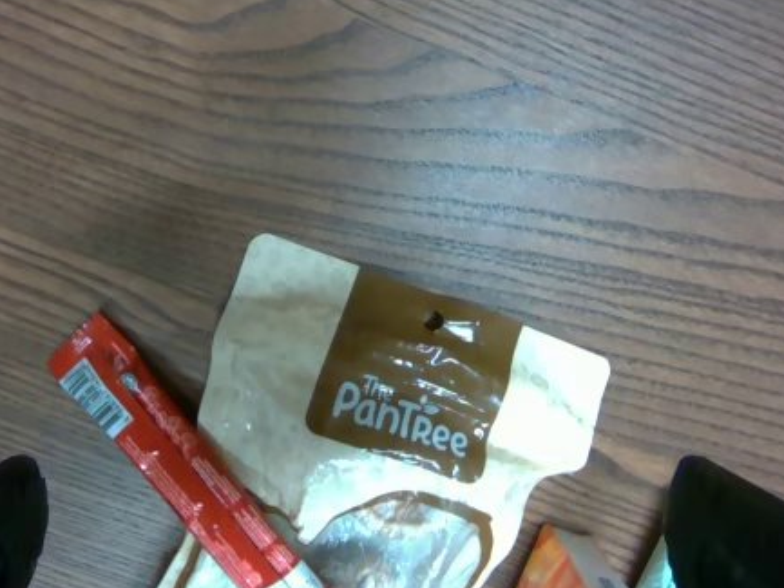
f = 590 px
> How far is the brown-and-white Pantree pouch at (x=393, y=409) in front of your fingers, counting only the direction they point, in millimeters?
106 millimeters
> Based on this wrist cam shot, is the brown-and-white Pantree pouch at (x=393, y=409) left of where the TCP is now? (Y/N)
N
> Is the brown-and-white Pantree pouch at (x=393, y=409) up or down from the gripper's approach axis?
down
